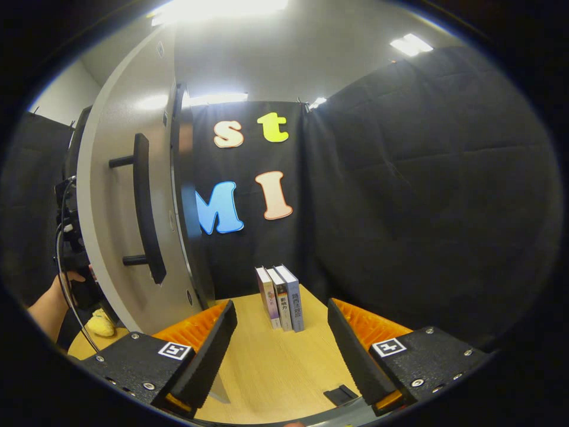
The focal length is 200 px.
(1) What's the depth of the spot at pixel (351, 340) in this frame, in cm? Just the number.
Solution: 8.1
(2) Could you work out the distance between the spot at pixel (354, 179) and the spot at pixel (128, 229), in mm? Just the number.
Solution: 917
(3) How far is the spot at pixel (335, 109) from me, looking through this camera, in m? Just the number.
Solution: 0.942
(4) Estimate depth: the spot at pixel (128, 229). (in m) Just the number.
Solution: 0.138
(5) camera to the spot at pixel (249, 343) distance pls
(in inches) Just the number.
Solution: 20.1
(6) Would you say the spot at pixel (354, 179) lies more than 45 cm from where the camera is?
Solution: yes
